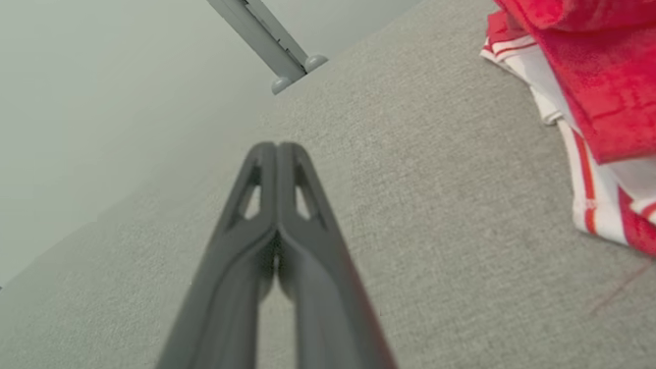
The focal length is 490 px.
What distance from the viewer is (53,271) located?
21.38 inches

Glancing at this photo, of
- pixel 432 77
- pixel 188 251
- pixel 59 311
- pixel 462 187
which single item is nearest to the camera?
pixel 462 187

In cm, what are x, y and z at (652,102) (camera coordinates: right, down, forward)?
(10.8, -2.8, 16.6)

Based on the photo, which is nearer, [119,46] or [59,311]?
[59,311]

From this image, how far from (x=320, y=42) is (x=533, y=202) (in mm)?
585

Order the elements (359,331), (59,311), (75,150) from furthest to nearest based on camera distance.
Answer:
(75,150), (59,311), (359,331)

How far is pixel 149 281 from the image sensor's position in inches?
14.82

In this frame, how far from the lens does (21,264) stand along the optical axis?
1.131 m

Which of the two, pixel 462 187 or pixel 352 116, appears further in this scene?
pixel 352 116

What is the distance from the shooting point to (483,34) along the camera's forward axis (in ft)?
1.047

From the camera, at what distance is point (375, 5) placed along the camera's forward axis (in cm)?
70.8

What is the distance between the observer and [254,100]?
0.814 m

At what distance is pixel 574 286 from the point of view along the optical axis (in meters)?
0.193

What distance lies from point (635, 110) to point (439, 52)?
0.183m

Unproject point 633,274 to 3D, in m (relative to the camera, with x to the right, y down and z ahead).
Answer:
(0.108, 0.031, 0.184)

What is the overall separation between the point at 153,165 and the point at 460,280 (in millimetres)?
802

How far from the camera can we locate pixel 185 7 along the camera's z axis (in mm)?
695

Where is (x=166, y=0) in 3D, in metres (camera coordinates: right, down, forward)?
(-0.244, -0.279, 0.687)

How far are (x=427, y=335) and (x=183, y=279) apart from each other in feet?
0.645

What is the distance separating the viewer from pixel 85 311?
0.413 m

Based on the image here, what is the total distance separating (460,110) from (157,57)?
0.610 meters

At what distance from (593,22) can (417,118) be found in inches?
5.45

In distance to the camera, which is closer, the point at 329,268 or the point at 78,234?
the point at 329,268
